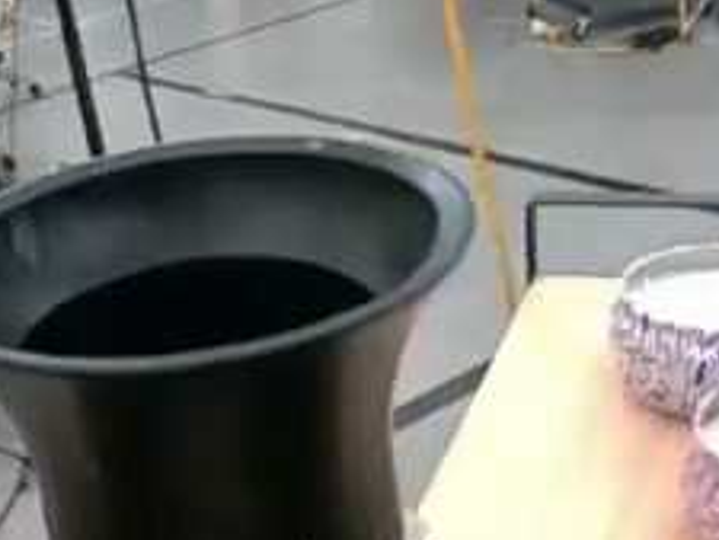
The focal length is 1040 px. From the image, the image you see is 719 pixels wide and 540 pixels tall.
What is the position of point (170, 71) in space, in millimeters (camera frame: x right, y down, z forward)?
(-884, -916, 4838)

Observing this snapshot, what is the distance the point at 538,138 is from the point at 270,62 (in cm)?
164.9

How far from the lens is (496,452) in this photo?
332 mm

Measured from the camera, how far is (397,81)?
13.963ft

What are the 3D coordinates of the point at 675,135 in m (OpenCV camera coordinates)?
(0.927, -0.393, 3.445)

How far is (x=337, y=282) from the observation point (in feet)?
0.285

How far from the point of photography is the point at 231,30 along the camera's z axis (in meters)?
5.258

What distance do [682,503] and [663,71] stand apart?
397.1 cm

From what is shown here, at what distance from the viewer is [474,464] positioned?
0.326m

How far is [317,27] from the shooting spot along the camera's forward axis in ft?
17.216

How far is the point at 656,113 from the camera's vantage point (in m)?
3.651

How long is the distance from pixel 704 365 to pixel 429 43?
4.497 m

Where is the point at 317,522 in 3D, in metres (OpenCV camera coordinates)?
(-0.003, 0.018, 0.073)

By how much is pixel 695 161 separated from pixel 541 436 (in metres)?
3.047

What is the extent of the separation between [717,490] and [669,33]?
4.450 meters

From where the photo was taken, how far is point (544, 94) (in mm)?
4006

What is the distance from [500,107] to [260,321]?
3.943 m

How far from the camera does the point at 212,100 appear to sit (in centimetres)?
429.7
